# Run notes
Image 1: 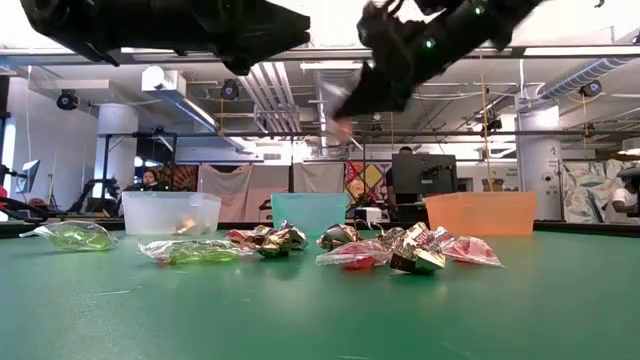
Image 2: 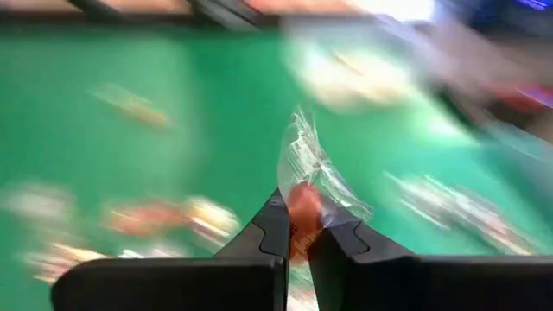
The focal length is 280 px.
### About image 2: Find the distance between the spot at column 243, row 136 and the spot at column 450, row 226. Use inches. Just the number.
9.4

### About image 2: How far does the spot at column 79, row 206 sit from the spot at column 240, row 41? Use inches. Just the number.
13.5

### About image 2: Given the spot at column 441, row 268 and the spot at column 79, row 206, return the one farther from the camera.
spot at column 79, row 206

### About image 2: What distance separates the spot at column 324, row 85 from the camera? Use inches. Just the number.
16.3

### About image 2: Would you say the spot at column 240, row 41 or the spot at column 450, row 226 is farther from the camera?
spot at column 240, row 41

